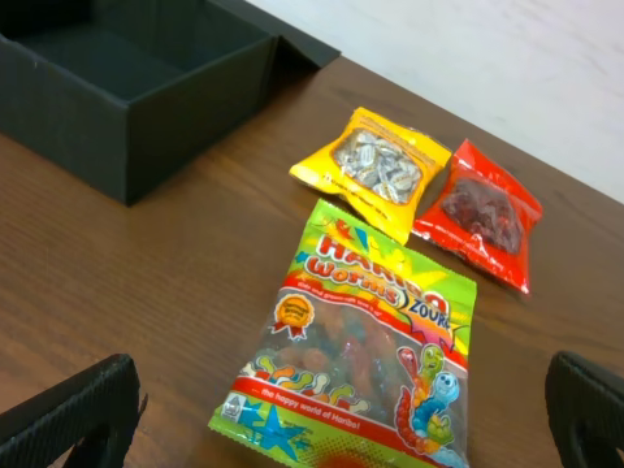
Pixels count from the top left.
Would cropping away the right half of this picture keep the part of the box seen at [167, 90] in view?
yes

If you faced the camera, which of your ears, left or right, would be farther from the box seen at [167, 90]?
left

